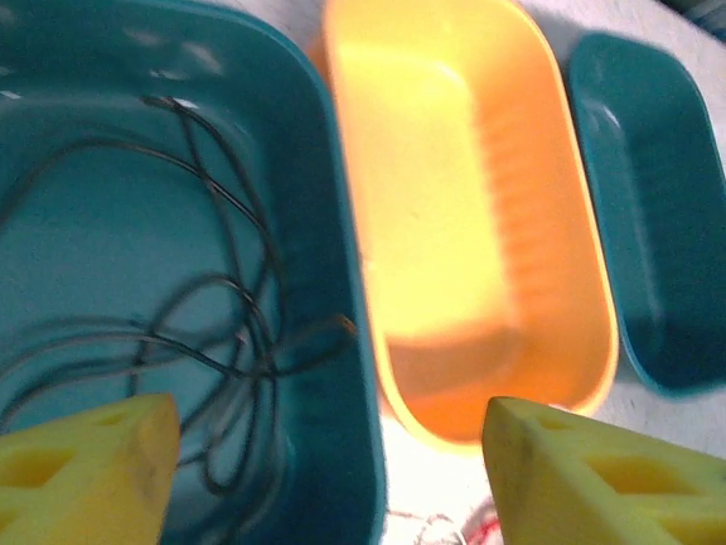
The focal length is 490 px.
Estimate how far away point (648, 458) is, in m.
0.068
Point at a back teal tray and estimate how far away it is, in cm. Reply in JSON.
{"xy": [654, 172], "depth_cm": 40.4}
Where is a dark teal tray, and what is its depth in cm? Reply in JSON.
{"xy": [35, 64], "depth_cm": 20.4}
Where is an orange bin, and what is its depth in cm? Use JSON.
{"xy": [483, 270], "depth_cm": 32.2}
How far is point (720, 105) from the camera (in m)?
0.538
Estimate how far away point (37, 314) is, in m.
0.204
